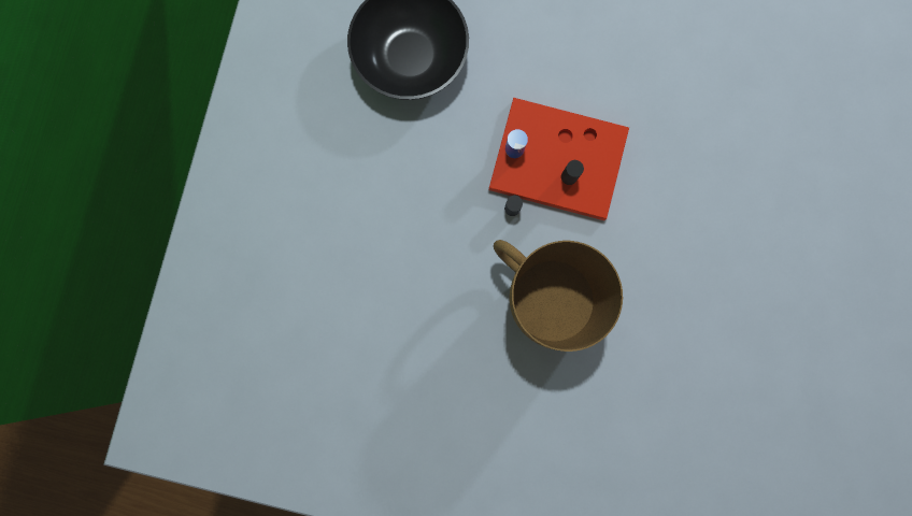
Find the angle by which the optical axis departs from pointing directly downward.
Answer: Approximately 7°
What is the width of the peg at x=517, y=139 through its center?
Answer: Approximately 0.8 in
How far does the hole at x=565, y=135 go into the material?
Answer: Approximately 0.3 in
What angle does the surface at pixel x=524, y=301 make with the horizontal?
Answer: Approximately 0°
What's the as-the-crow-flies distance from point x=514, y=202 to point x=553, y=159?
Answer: Approximately 2.6 in
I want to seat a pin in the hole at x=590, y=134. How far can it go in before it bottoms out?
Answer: Approximately 0.4 in
